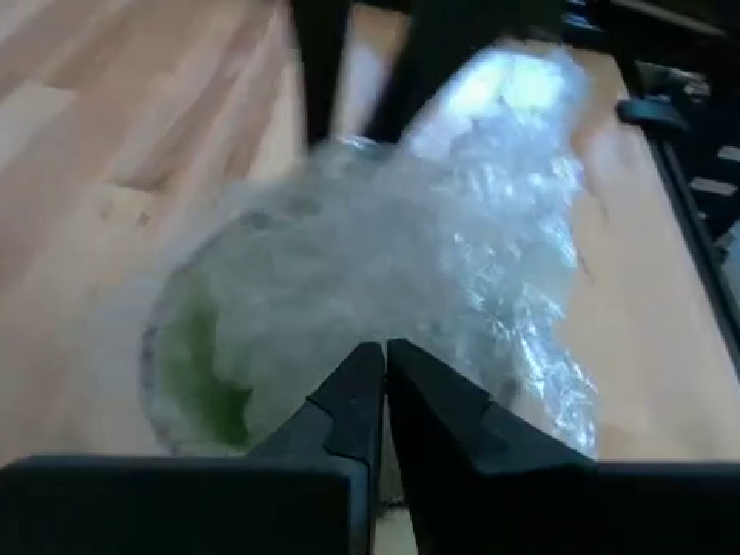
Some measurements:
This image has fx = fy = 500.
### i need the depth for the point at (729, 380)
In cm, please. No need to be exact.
27 cm.

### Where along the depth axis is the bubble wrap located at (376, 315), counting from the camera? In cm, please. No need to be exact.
12 cm.

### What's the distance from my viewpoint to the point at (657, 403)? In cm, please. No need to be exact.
25 cm.

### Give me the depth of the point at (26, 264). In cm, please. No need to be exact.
23 cm.

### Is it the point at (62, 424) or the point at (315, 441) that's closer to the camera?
The point at (315, 441).

